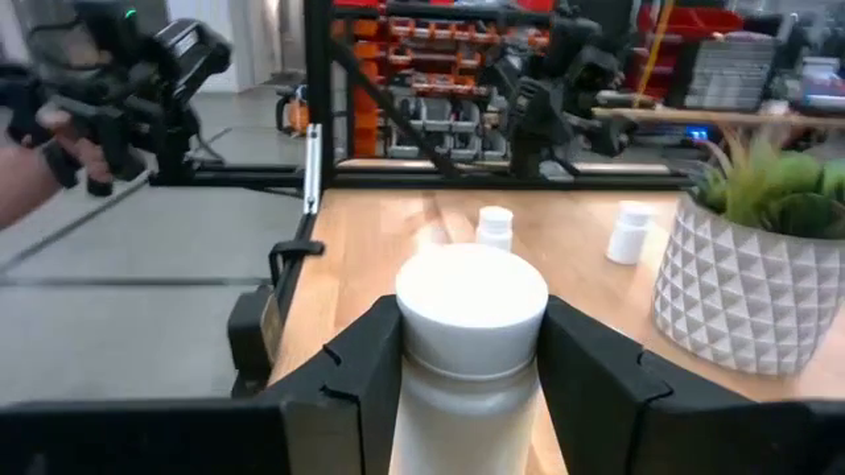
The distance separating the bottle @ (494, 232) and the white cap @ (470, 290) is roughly 372 millimeters.
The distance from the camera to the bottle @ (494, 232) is 465 millimeters.
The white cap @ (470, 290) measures 30 millimeters across.
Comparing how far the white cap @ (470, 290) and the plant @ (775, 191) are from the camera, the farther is the plant.
